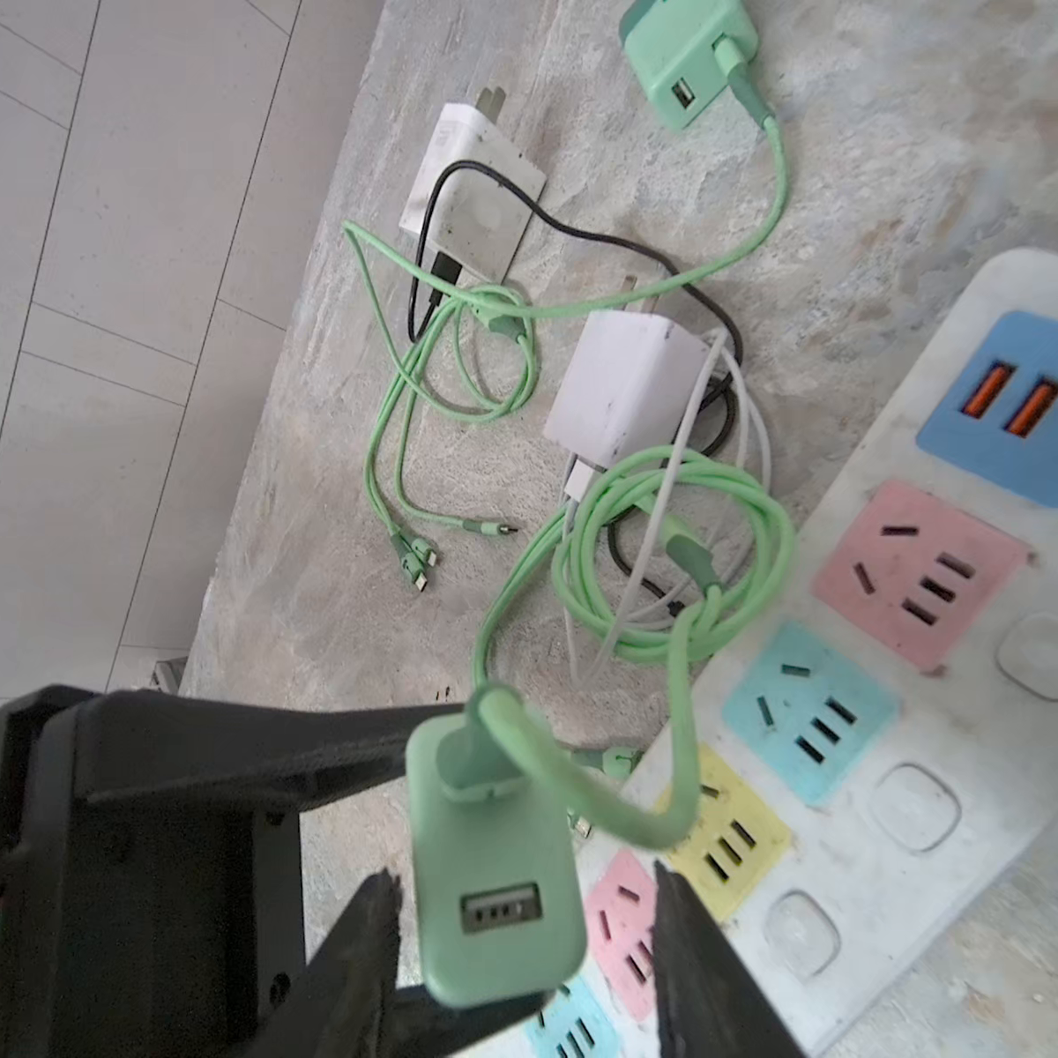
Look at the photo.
**Question:** Towing the plug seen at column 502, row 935 and the white adapter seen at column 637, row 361 away from the lens together, is the plug the trailing one?
**Answer:** Yes

**Question:** If the plug were put where the white adapter is and the white adapter where the plug is, would the white adapter be moving away from the camera?
**Answer:** No

**Question:** In top-left-origin pixel coordinates, is the y of the white adapter minus the y of the plug negative or positive?
**Answer:** Negative

